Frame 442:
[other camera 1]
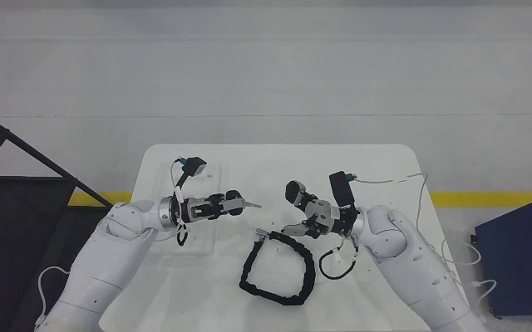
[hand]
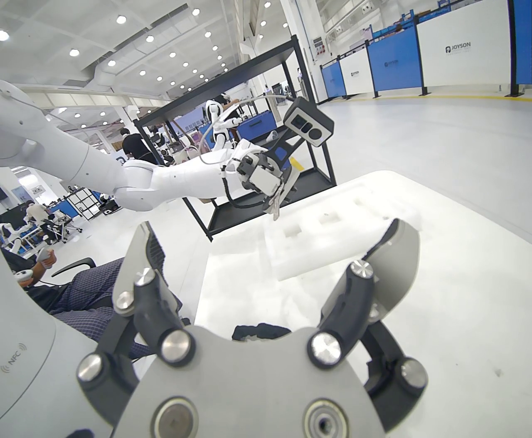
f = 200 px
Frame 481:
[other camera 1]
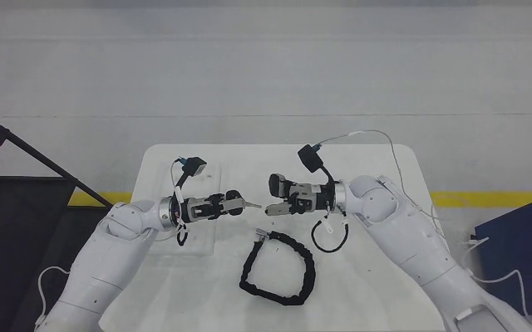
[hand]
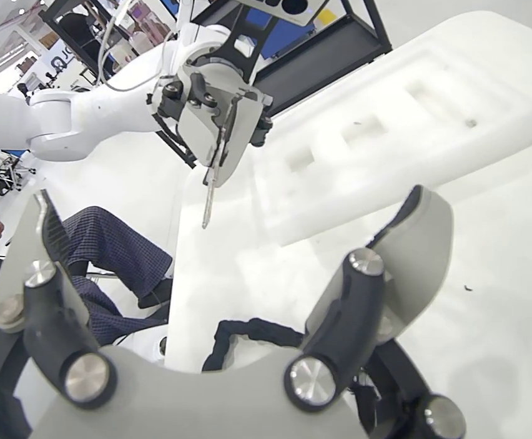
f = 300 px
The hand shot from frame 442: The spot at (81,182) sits 0.41 m from the camera.
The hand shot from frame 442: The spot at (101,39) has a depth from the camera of 3.57 m.
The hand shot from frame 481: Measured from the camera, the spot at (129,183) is 2.15 m away.
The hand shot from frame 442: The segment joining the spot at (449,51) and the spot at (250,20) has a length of 4.95 m.
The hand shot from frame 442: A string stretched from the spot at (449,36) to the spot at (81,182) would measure 3.99 m.
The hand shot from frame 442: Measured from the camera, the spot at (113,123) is 5.33 m away.
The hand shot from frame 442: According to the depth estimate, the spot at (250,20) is 5.03 m from the camera.
